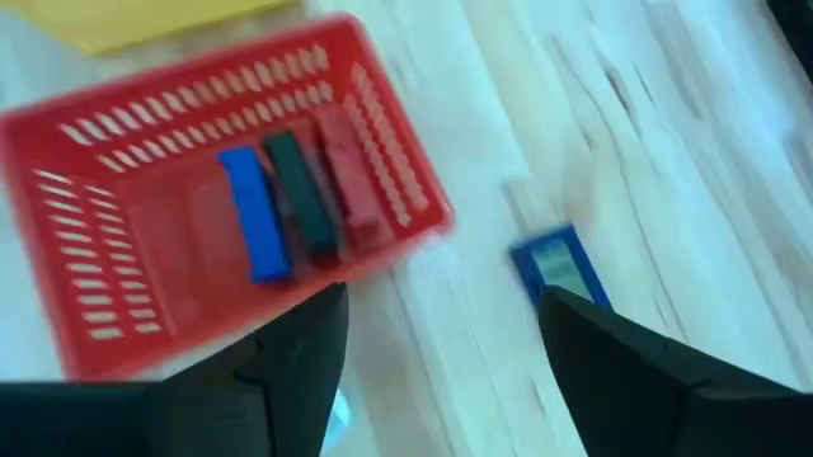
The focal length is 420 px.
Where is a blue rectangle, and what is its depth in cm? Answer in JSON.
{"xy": [252, 191], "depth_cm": 18.2}
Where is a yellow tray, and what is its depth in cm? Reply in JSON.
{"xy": [99, 24], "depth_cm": 20.2}
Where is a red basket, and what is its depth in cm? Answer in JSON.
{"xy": [117, 179], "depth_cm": 20.8}
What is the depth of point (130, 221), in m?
0.21
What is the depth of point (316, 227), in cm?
18.4
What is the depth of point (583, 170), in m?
0.25
